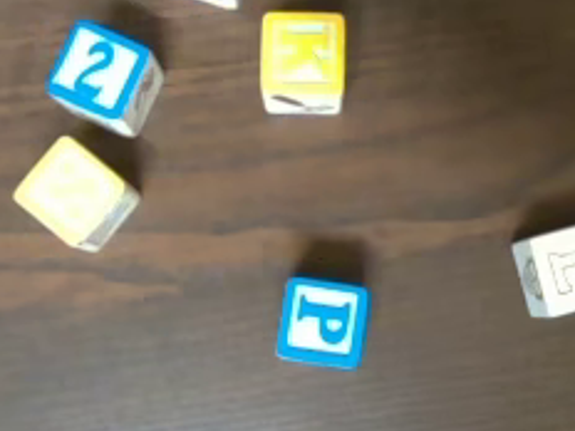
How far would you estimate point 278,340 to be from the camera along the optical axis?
0.290 m

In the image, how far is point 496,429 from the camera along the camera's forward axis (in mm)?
314

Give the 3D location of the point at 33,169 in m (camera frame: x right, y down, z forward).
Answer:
(-0.091, -0.016, 0.300)

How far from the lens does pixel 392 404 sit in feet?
1.037

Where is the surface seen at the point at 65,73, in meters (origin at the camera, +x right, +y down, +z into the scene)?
(-0.080, -0.051, 0.304)

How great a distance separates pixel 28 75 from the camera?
33.7 cm

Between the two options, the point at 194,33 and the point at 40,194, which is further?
the point at 194,33

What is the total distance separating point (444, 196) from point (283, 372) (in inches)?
3.80

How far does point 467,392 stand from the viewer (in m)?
0.316

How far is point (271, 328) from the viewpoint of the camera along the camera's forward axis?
0.321m

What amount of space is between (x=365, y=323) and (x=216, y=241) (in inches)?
2.68

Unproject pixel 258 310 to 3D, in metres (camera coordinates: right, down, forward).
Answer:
(-0.011, 0.039, 0.322)

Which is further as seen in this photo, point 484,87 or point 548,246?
point 484,87

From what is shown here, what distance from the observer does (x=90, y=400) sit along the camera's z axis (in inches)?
12.55

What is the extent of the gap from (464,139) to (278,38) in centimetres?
8.6

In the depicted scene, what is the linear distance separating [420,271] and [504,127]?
69mm

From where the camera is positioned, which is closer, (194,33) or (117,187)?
(117,187)

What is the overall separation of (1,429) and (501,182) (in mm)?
224

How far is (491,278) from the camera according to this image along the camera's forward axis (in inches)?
12.68

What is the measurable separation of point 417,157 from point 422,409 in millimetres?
102

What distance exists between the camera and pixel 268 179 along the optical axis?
0.329m
